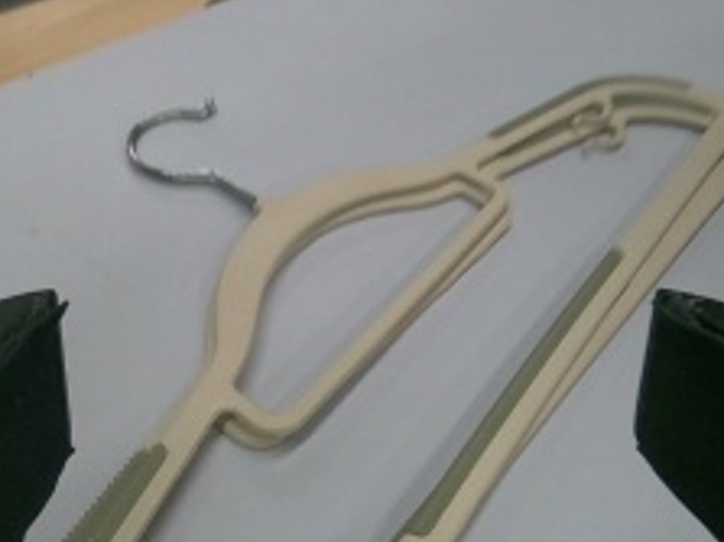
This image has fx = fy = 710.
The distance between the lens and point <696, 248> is 0.307 metres.
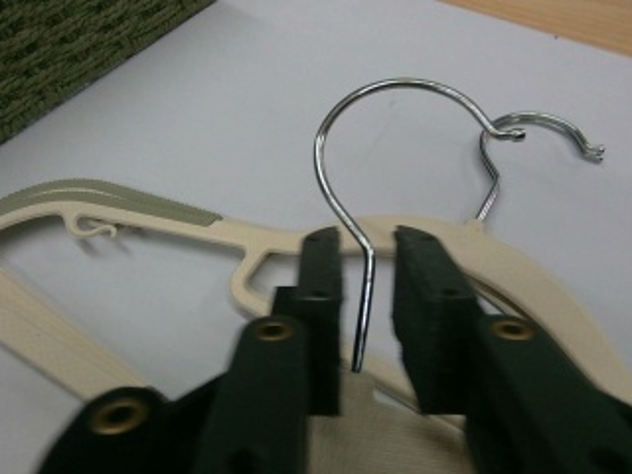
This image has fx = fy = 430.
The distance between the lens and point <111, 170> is 0.231 metres.
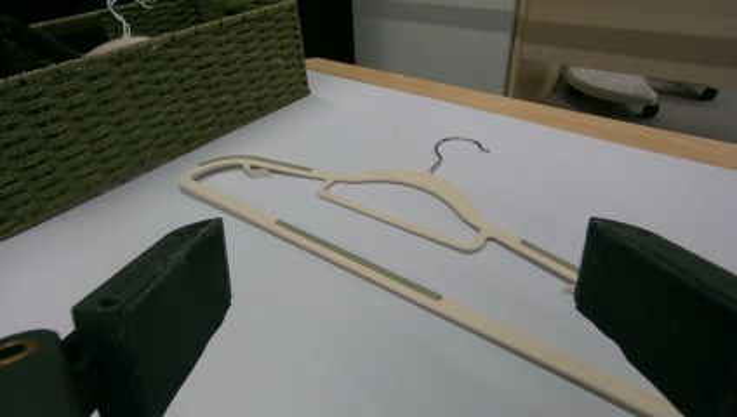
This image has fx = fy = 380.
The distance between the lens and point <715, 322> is 0.062 metres.
